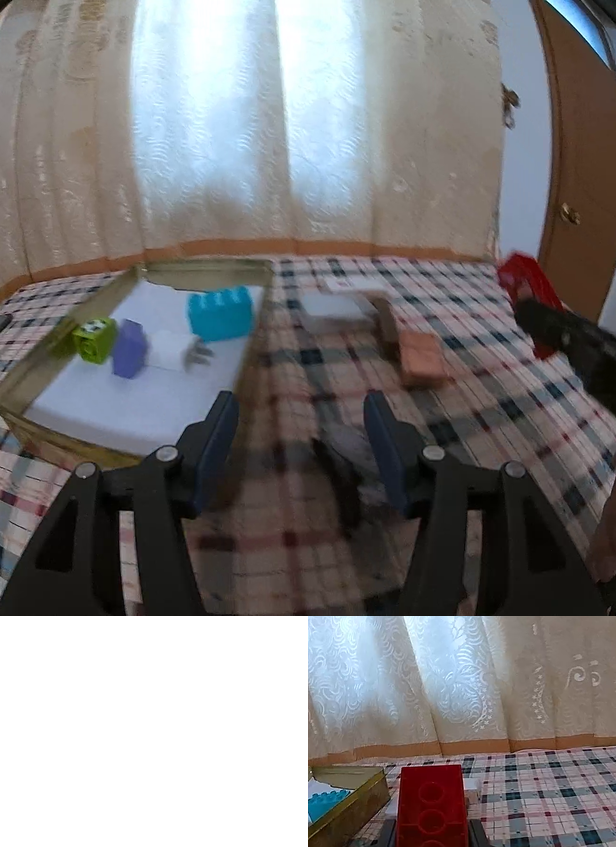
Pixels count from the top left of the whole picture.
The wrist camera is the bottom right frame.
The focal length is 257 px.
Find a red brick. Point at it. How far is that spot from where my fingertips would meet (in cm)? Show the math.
Where the fingertips would meet: pixel (433, 830), depth ≈ 12.9 cm
Red brick: pixel (431, 827), depth ≈ 11.1 cm
Forward = object depth − fingertip depth = 11.1 − 12.9 = -1.8 cm
Right of the fingertips ≈ -0.1 cm
Down from the fingertips ≈ -0.7 cm
Distance = √(forward² + right² + down²) = √((-1.8)² + (-0.1)² + (-0.7)²) = 1.9 cm
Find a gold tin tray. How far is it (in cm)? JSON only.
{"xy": [345, 811], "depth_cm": 30.8}
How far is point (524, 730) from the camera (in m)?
0.505
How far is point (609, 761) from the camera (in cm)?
39.9
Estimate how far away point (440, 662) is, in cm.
48.3
